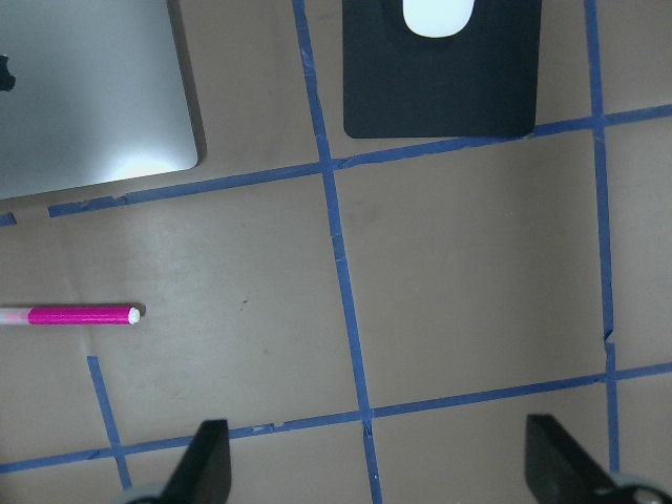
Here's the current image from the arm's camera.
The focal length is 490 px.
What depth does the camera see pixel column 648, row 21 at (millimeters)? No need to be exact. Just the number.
405
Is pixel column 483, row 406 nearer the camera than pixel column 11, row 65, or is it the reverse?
pixel column 11, row 65
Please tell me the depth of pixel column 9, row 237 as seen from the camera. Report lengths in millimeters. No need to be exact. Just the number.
437
